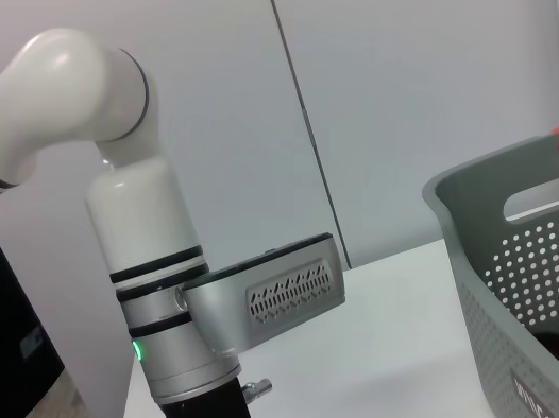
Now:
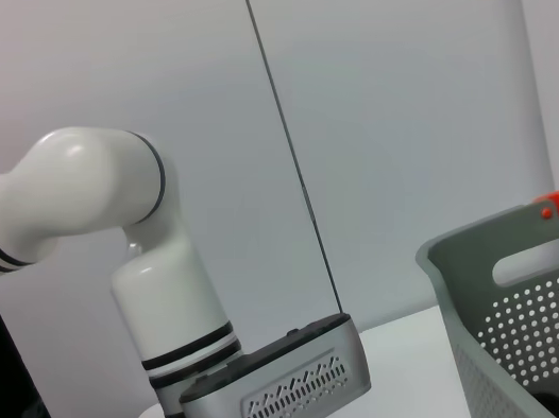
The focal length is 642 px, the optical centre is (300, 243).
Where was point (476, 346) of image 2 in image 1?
[483, 286]
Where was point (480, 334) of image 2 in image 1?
[487, 273]
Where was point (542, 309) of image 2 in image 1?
[553, 247]
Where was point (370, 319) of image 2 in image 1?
[372, 251]
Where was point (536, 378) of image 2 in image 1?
[543, 317]
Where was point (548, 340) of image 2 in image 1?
[558, 278]
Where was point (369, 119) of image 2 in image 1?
[377, 40]
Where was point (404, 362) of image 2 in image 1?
[406, 297]
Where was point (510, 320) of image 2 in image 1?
[519, 259]
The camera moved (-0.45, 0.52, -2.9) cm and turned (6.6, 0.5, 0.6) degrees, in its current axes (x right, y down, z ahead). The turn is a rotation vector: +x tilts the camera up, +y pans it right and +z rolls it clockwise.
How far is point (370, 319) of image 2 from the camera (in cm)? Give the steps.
Same point in image 1: (372, 251)
Lens distortion: small
With the camera's turn undone = (372, 251) rotated by (-6.6, -0.5, -0.6) degrees = (367, 325)
Shift in y = 325 - 319 = 6 px, too small to triangulate
Estimated depth ≈ 85.8 cm
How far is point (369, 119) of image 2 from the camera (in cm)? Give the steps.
Same point in image 1: (377, 40)
Lens distortion: small
With the camera's turn undone = (377, 40) rotated by (-6.6, -0.5, -0.6) degrees = (367, 118)
Shift in x = 367 - 369 = -2 px, too small to triangulate
Estimated depth ≈ 77.4 cm
